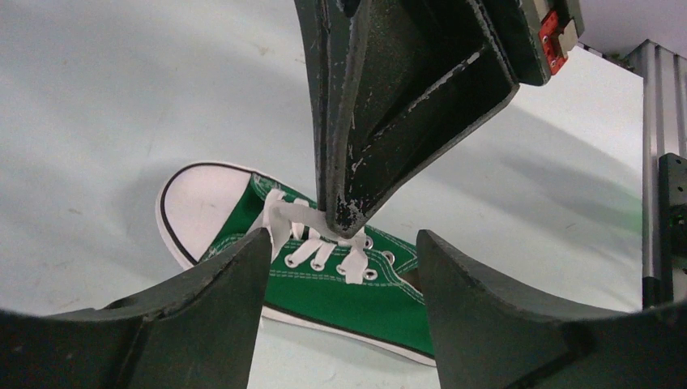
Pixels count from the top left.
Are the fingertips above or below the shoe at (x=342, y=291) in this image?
Above.
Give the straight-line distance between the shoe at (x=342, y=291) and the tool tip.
Approximately 0.093 m.
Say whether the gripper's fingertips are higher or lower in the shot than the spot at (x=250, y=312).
Higher.
